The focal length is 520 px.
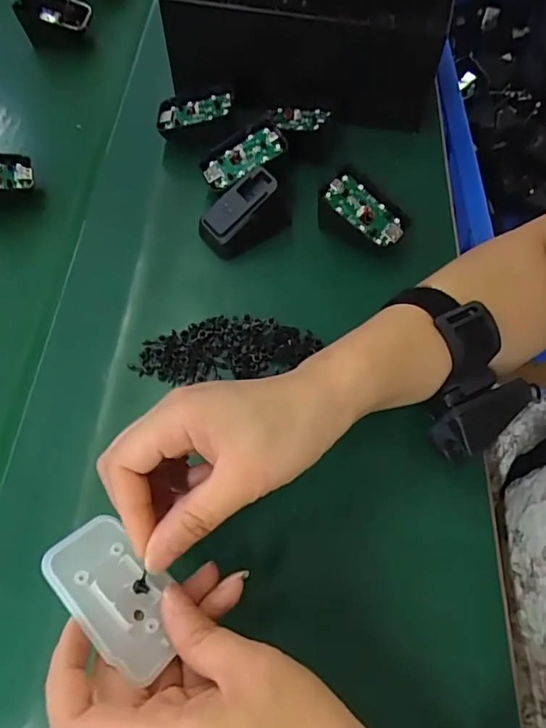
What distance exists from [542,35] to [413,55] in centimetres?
23.9

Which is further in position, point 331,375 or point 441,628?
point 441,628

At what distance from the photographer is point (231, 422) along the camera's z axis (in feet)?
0.76

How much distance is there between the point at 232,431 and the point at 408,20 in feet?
1.55

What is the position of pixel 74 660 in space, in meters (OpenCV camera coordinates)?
(-0.077, 0.114, 0.201)

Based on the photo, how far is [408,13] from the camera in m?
0.49

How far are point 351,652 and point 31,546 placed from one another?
19.2cm

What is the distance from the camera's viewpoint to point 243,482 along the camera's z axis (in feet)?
0.77

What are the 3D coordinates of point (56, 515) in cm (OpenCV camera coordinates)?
(-12.8, 9.0, 30.7)

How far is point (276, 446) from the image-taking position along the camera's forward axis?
23.6 cm

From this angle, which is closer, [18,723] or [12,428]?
[18,723]

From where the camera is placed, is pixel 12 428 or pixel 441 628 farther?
pixel 12 428

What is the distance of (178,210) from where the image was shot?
41.9 cm

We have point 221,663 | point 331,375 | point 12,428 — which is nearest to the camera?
point 221,663

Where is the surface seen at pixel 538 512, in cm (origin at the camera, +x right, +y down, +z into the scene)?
(18.7, 10.5, 36.6)

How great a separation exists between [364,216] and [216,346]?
0.481 feet

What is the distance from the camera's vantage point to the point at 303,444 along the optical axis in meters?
0.24

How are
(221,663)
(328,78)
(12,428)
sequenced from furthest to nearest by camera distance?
(328,78) > (12,428) > (221,663)

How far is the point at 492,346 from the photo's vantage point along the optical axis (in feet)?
0.97

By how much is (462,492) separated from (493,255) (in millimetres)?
150

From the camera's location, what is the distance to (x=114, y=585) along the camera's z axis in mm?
233

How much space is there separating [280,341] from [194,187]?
0.15m

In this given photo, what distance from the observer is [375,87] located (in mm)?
642
